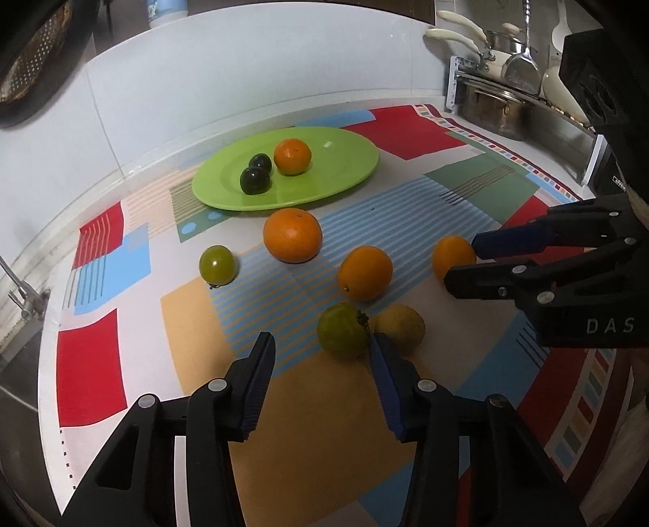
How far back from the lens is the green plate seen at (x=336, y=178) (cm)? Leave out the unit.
23.3

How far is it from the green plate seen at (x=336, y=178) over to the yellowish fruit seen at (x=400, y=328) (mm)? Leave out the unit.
170

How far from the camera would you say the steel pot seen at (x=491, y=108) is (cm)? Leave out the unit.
35.9

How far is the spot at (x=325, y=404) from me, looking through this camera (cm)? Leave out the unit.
11.5

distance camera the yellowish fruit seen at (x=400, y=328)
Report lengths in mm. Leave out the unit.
118

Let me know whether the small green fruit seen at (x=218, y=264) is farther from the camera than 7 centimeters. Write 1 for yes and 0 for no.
1

